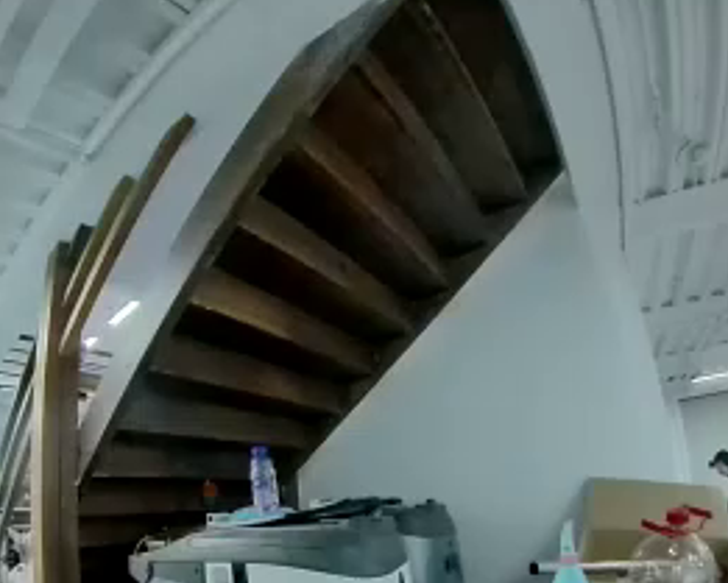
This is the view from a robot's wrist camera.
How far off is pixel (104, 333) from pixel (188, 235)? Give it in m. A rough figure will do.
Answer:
Looks like 1.0 m.
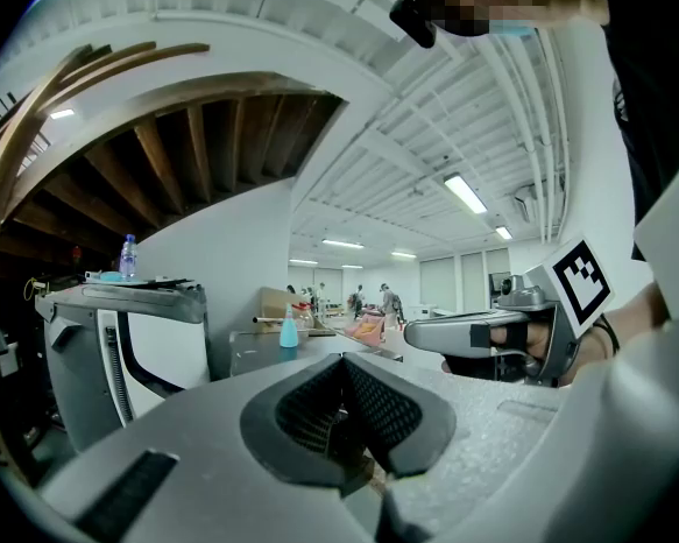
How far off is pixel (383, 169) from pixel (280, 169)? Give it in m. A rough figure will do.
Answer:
Looks like 1.3 m.
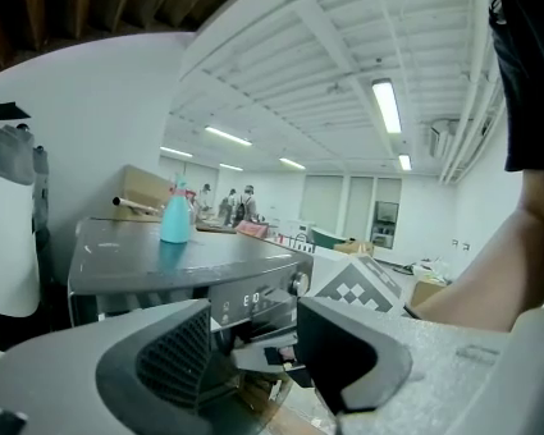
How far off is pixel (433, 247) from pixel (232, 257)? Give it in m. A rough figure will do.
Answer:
Looks like 5.6 m.
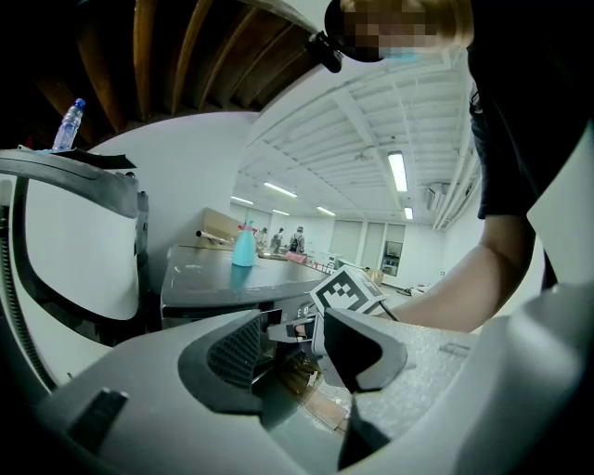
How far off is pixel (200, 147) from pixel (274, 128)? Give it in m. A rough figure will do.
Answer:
Looks like 1.0 m.
